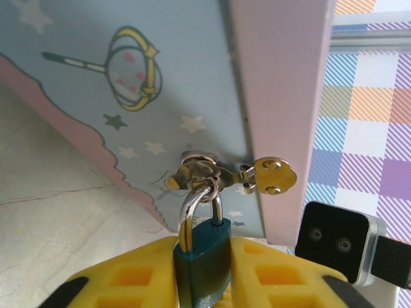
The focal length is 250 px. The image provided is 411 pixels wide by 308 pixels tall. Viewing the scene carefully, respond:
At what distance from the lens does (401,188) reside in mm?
569

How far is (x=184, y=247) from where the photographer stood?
0.076m

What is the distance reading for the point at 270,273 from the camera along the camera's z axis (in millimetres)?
71

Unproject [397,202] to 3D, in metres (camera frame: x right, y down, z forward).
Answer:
(0.445, 0.108, 0.567)

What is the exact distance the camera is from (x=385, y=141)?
0.597 metres

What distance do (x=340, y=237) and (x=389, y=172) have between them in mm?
560

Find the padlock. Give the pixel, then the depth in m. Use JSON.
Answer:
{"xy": [205, 247], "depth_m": 0.079}

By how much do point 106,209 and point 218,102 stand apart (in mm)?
106

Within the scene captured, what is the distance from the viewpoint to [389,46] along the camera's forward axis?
0.613 metres

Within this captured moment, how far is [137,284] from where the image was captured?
7.0 centimetres

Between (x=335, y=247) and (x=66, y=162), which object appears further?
(x=335, y=247)

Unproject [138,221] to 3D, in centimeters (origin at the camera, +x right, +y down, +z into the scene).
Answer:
(-4.3, 4.5, 17.1)

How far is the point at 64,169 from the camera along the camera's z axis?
0.113 meters

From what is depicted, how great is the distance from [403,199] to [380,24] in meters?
0.417

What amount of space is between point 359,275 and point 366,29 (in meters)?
0.696

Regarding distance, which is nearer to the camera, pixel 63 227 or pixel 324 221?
pixel 63 227

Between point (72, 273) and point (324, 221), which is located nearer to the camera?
point (72, 273)

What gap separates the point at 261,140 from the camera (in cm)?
7.0
